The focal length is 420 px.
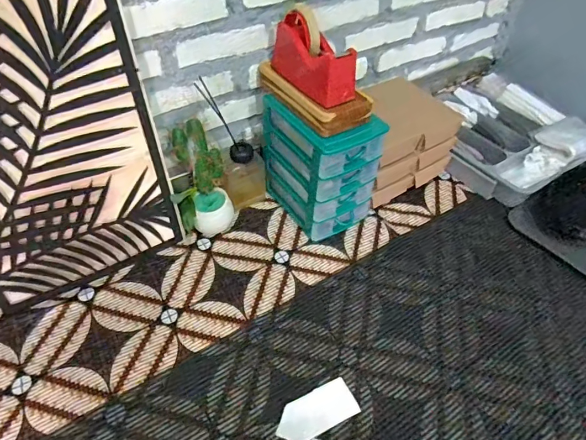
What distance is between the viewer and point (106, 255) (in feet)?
2.26

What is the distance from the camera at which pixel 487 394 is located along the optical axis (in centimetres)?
59.4

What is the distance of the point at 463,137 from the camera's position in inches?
37.11

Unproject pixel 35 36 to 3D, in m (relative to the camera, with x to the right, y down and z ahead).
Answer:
(-0.304, -0.217, 0.480)

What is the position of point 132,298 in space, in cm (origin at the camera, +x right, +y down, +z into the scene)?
(-26.1, 12.7, 67.5)

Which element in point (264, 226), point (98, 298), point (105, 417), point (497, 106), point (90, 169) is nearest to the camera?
point (105, 417)

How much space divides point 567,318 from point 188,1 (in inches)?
29.34

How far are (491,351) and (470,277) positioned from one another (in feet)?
0.43

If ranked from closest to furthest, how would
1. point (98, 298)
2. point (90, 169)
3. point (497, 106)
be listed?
point (90, 169) → point (98, 298) → point (497, 106)

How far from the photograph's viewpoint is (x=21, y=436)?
53.1 centimetres

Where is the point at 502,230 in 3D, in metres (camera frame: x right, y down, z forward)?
(0.393, 0.019, 0.796)

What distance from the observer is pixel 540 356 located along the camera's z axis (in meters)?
0.63

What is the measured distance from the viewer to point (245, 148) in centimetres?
74.1

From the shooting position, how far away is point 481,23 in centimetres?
100.3

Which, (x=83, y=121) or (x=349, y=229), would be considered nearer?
(x=83, y=121)

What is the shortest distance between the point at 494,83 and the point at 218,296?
0.82 metres

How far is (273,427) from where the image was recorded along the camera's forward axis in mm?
548

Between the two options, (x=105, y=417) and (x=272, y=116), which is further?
(x=272, y=116)

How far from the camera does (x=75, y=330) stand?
0.64m

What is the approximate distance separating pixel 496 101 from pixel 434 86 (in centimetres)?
14.7

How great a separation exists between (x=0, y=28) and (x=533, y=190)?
0.85 metres

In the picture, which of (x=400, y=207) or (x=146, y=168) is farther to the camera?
(x=400, y=207)

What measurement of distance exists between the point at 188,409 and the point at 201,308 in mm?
155
